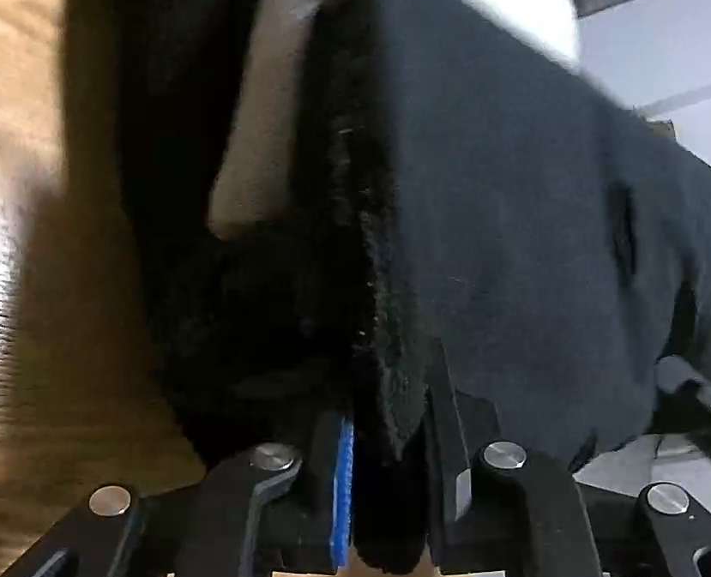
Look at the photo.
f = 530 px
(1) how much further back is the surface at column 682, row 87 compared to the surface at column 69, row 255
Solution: 264.0cm more distance.
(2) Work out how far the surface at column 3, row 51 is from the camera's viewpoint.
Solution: I'd estimate 21.7cm.
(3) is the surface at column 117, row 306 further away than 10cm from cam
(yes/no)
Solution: Yes
